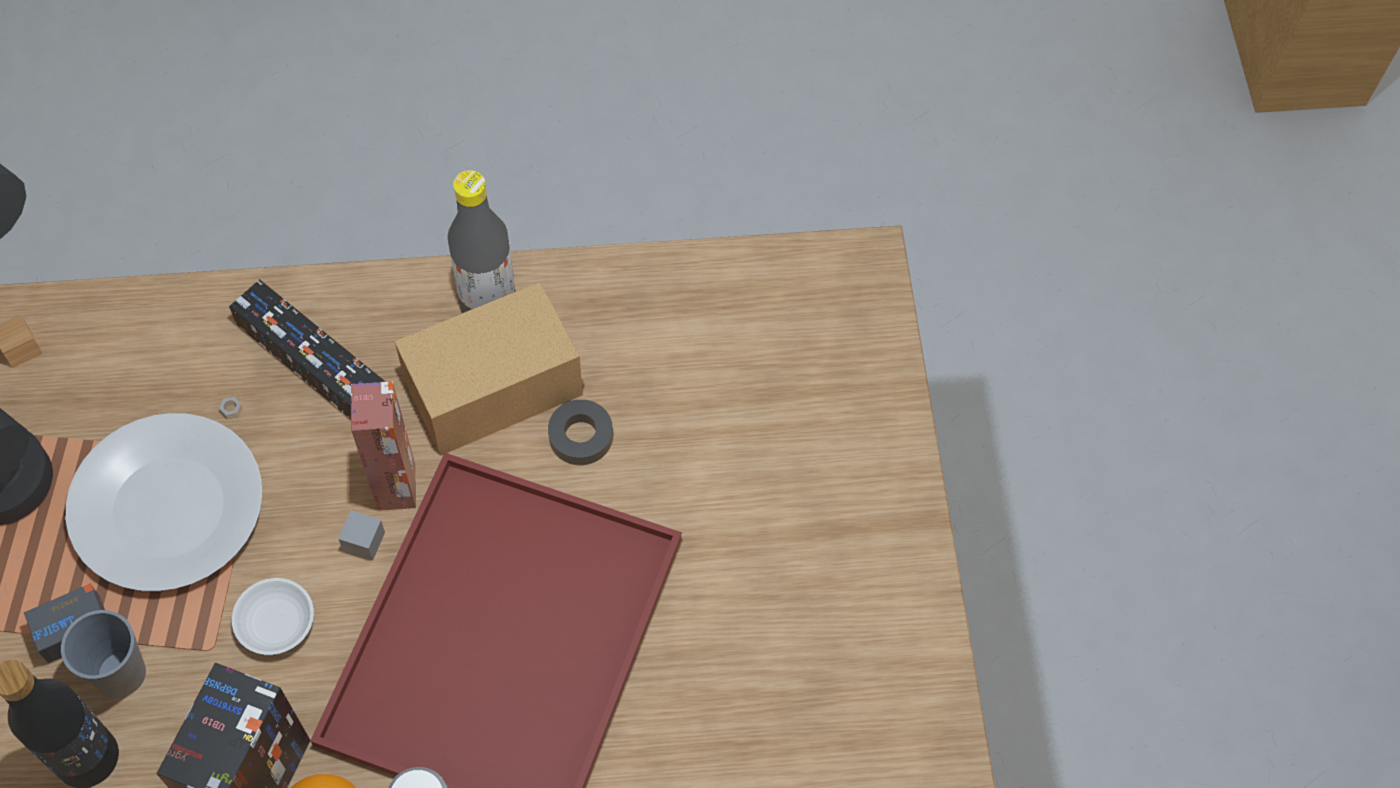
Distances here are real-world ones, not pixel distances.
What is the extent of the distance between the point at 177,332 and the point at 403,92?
1.293 m

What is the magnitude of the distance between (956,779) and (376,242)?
160.8cm

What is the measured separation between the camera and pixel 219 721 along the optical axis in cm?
157.3

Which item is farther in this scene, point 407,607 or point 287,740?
point 407,607

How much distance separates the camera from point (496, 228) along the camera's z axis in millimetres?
1803

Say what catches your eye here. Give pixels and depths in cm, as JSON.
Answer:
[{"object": "plate", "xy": [163, 502], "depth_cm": 183.0}, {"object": "box", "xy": [59, 619], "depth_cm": 173.9}]

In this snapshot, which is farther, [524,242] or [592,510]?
[524,242]

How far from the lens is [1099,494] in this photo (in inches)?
111.03

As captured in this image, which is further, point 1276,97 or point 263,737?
point 1276,97

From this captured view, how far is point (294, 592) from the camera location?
5.852ft

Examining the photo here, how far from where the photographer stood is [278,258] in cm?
298.1

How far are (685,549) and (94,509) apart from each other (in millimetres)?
586

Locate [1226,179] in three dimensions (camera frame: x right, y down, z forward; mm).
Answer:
(886, -361, 3092)

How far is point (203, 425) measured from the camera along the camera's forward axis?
1853 mm

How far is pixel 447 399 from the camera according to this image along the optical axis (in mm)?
1801

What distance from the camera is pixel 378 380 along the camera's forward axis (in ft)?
6.098

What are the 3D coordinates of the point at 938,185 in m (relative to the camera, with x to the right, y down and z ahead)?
(0.399, -0.349, 3.074)

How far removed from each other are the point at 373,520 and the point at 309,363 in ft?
0.608
